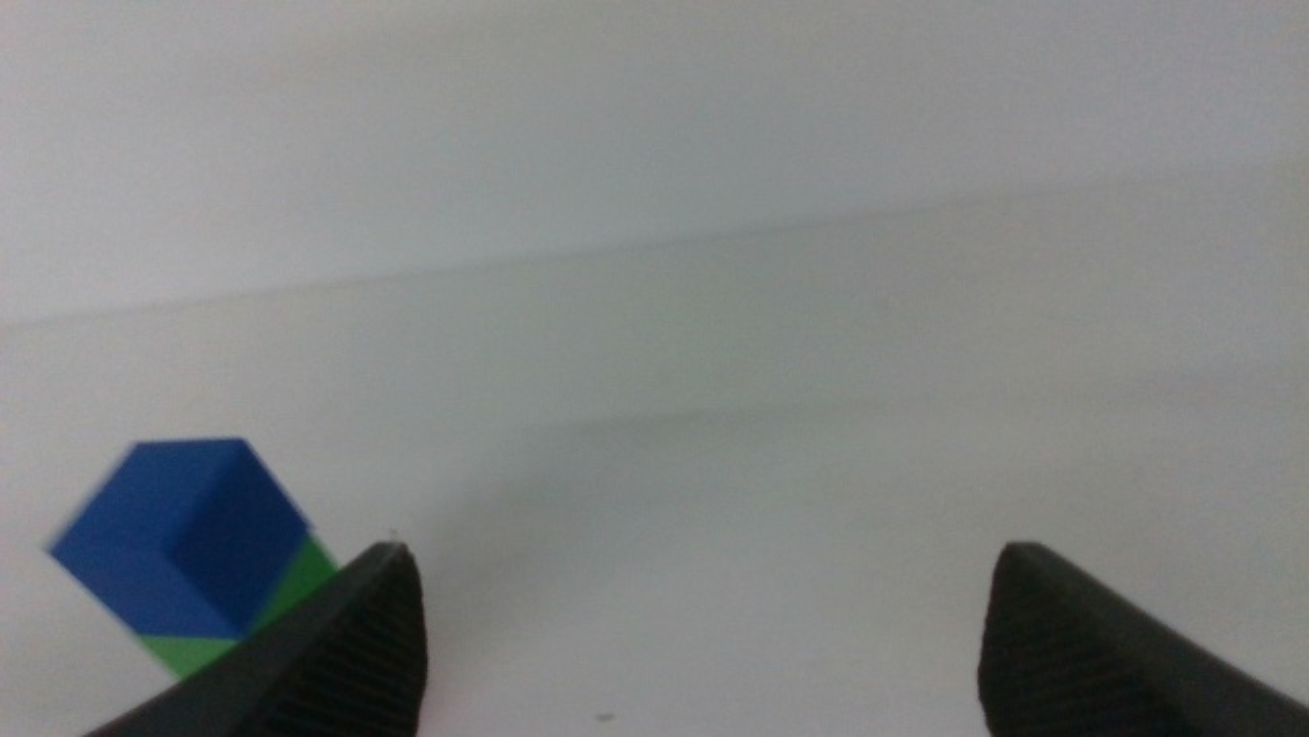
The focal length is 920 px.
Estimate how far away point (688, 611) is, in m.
0.408
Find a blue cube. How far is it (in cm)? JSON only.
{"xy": [178, 543], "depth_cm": 29.1}
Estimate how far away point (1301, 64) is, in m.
0.511
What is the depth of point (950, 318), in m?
0.522
